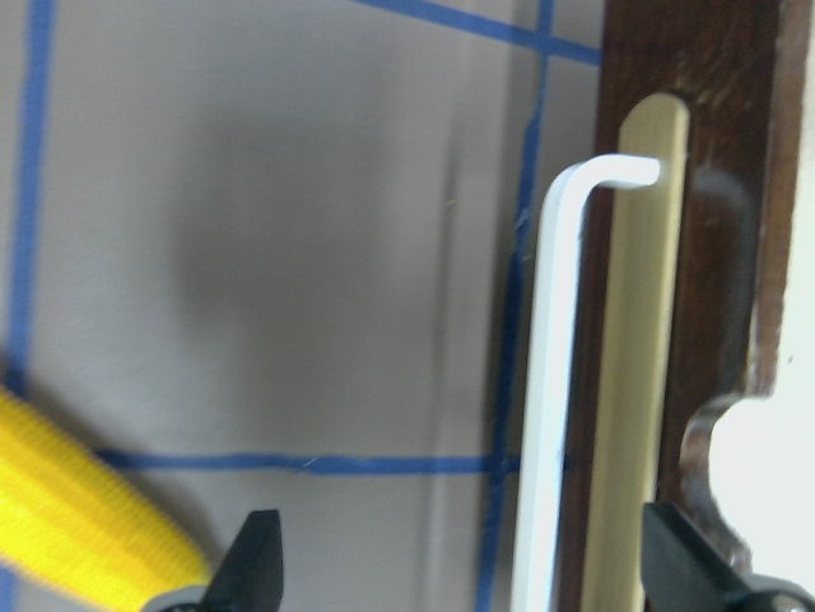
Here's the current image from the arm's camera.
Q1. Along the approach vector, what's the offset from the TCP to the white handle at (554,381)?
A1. 2.7cm in the pointing direction.

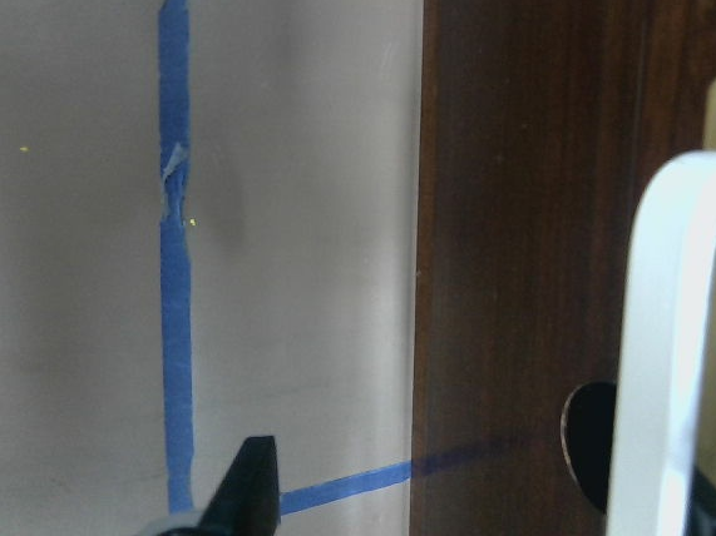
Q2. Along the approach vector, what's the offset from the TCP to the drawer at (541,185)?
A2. 3.5cm in the pointing direction.

